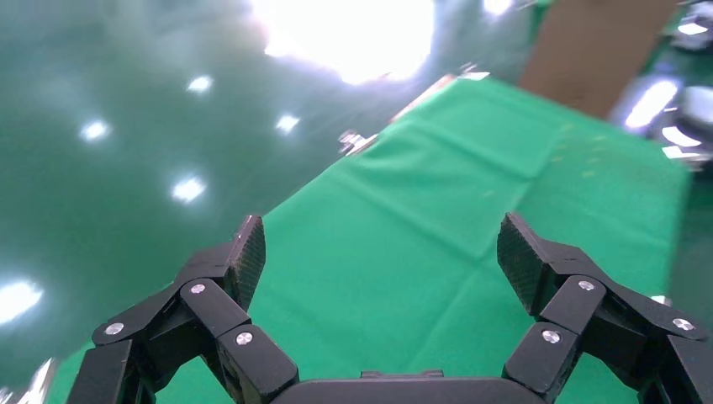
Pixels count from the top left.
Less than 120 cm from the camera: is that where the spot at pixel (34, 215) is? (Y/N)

Y

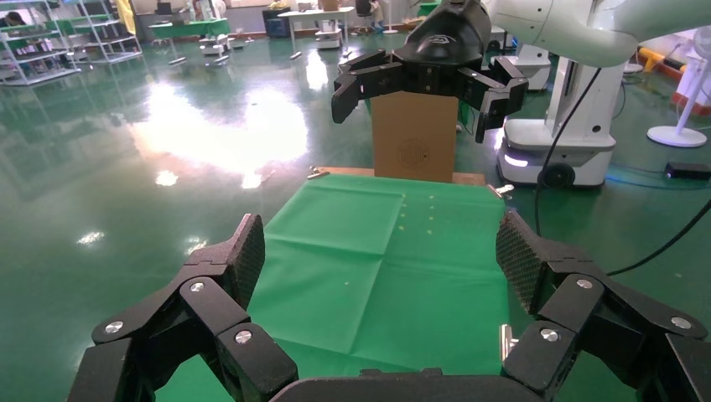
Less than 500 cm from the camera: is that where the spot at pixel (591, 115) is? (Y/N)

Y

